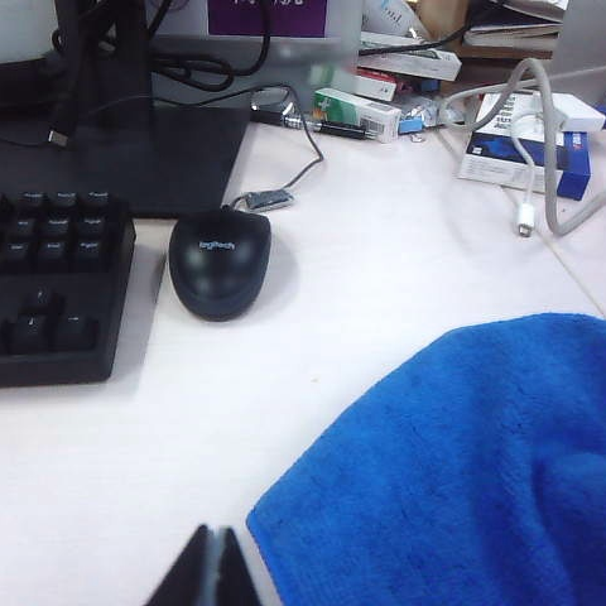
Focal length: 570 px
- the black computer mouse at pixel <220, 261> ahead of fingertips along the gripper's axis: 0.23 meters
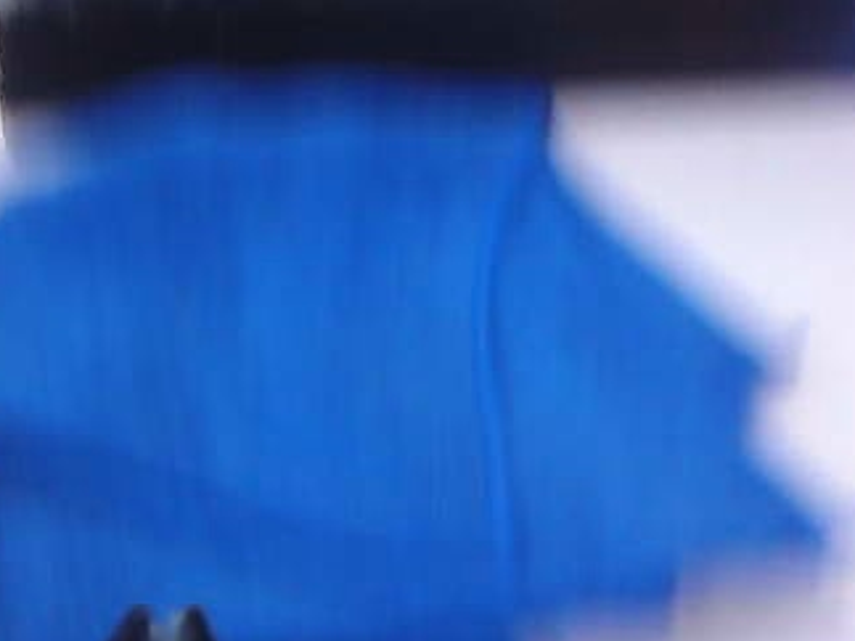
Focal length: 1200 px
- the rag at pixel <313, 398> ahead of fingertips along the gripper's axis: 0.16 meters
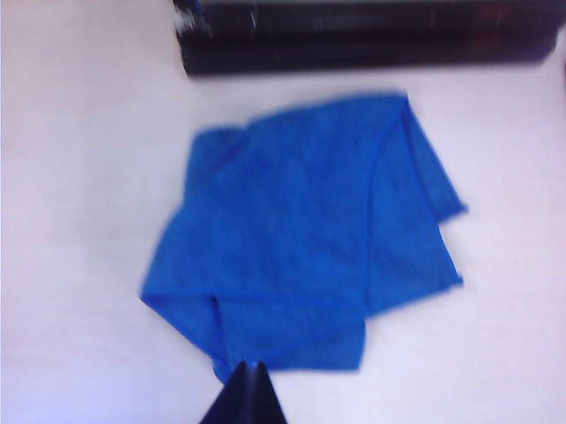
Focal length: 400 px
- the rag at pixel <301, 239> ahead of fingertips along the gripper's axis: 0.18 meters
